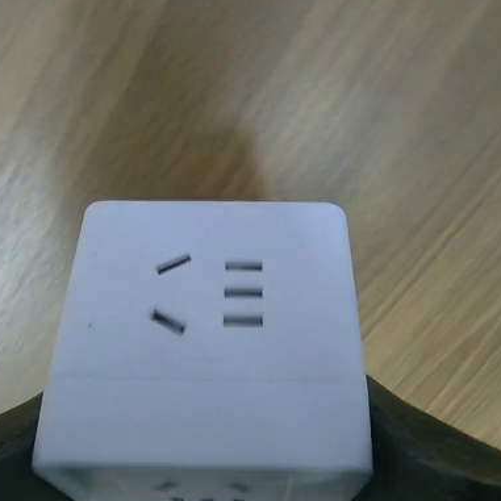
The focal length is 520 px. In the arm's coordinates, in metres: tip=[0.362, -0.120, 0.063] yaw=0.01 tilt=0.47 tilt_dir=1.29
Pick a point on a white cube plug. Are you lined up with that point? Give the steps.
White cube plug: at (205, 403)
Going straight down, the gripper lands at: (218, 371)
Offset right in the picture ≈ -0.008 m
Offset up in the picture ≈ 0.024 m (measured parallel to the ground, though from here the point appears below the landing spot)
Picture right, in the arm's axes = (cos(yaw), sin(yaw)) = (cos(0.01), sin(0.01)) = (1.000, 0.010)
Picture up, in the arm's axes = (-sin(yaw), cos(yaw)) = (-0.010, 1.000)
Move = offset right * picture right + offset up * picture up = -0.008 * (1.000, 0.010) + 0.024 * (-0.010, 1.000) = (-0.008, 0.024) m
New position = tip + move = (0.362, -0.120) + (-0.008, 0.024) = (0.354, -0.096) m
Length of the move = sqrt((-0.008)^2 + 0.024^2) = 0.025 m
Lined up (within 0.02 m)? 0.025 >= 0.02, so no
